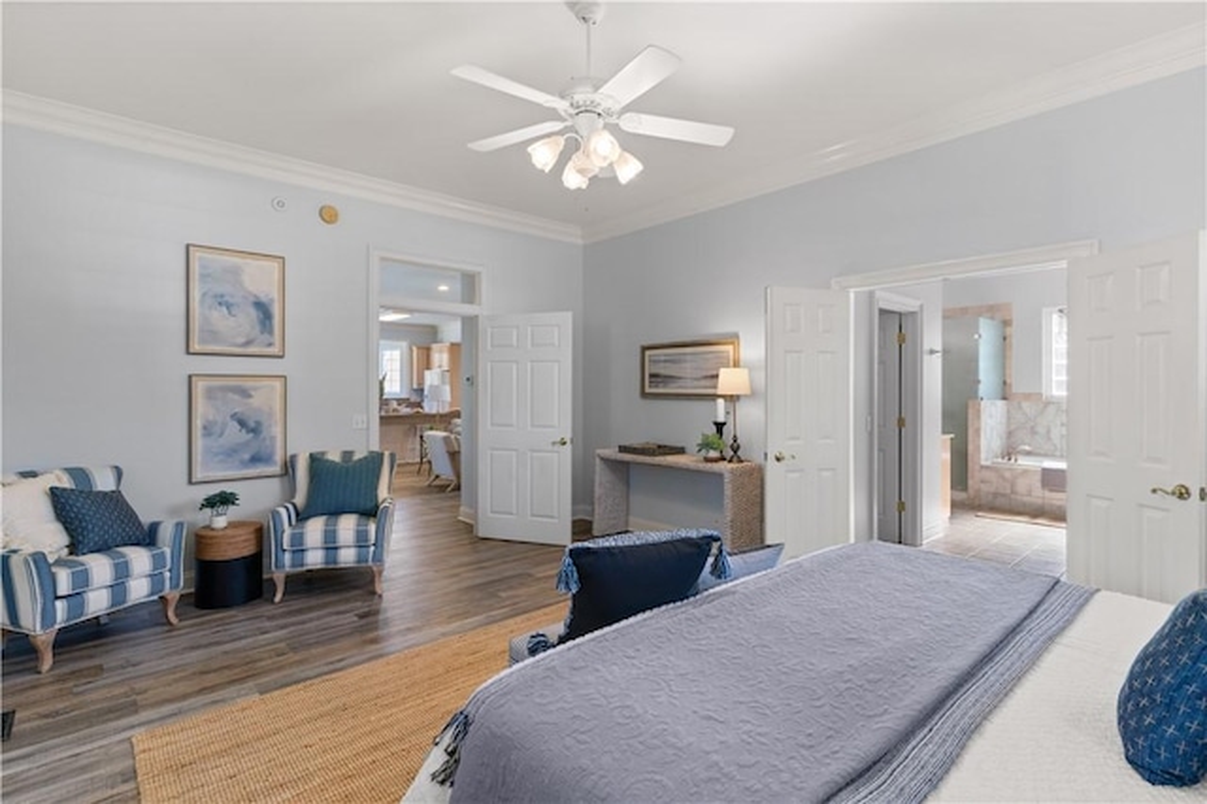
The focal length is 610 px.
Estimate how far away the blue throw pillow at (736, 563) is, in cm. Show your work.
Edge pixels: (699, 579), (783, 550)
Actual size ~ 32.3 cm
Size in the image = sqrt((783 - 699)**2 + (579 - 550)**2) = 89 px
Depth = focal length * actual size / size in the image = 610 * 32.3 / 89 = 221.4 cm
